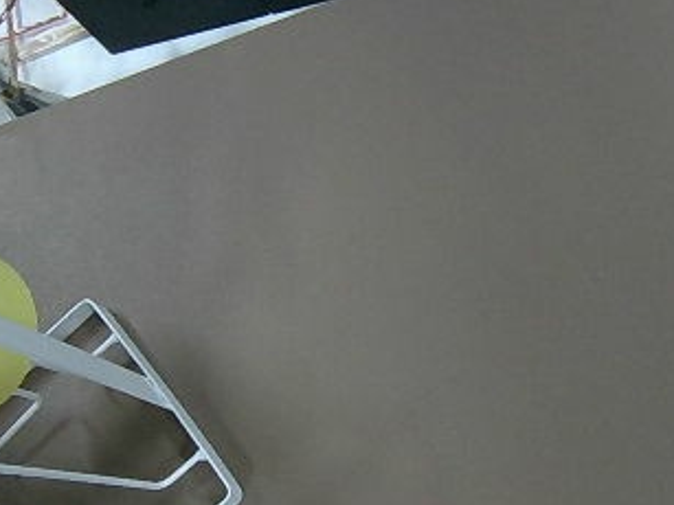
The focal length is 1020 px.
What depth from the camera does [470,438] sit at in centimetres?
45.5

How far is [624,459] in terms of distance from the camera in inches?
17.00

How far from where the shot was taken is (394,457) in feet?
1.521

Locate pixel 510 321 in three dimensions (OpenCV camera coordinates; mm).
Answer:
(80, 32, 468)

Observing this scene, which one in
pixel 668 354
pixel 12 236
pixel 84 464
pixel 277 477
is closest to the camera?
pixel 668 354

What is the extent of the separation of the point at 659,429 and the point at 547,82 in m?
0.177

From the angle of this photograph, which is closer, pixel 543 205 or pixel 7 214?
pixel 543 205

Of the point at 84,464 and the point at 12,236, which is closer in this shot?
the point at 84,464

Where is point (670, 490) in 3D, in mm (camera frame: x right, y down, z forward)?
(143, 102, 422)

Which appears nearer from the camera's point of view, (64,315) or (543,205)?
(543,205)

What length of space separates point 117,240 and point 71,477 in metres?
0.127

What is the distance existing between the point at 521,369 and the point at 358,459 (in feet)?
0.283

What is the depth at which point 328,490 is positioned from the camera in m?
0.468

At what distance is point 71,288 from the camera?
0.544 m

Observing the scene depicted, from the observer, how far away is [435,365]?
471mm

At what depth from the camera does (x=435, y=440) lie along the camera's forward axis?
46.0 centimetres

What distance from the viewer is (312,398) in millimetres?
485

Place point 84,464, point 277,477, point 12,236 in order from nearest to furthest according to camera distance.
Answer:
point 277,477
point 84,464
point 12,236

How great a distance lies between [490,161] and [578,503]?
0.554 feet

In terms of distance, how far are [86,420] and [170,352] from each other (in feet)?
0.176

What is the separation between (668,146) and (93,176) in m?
0.296

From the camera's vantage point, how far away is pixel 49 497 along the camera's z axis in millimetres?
508

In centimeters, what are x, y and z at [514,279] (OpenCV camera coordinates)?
(8.3, 1.3, 47.3)
